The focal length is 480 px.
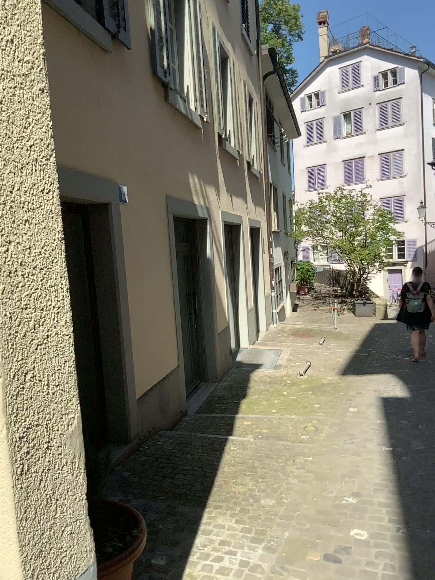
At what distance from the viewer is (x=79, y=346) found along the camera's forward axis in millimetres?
4035

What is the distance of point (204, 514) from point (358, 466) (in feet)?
4.70

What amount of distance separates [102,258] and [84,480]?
2.81 meters

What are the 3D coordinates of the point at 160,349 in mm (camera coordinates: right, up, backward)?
(-595, -627, -4992)

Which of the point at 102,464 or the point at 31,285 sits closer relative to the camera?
the point at 31,285

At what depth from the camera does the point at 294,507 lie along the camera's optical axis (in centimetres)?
314

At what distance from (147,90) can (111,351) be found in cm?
272

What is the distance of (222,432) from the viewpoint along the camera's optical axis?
15.6ft

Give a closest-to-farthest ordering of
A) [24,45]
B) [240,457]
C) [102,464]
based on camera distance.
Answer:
[24,45], [102,464], [240,457]

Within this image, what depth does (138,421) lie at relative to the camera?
4277mm

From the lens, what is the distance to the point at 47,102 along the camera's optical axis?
127cm

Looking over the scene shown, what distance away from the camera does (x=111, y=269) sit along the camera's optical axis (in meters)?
4.00

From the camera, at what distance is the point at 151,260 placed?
4910 mm

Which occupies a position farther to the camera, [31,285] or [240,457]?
[240,457]

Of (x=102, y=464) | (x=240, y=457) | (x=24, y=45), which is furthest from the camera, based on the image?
(x=240, y=457)

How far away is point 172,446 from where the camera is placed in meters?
4.34

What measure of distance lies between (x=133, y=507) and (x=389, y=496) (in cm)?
172

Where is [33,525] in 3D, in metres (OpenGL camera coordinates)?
(-0.45, -0.58, -1.18)

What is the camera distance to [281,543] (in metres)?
2.69

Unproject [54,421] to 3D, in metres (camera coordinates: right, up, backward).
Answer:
(-0.42, -0.34, -1.24)

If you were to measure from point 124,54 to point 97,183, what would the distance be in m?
1.48

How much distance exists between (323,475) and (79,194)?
111 inches
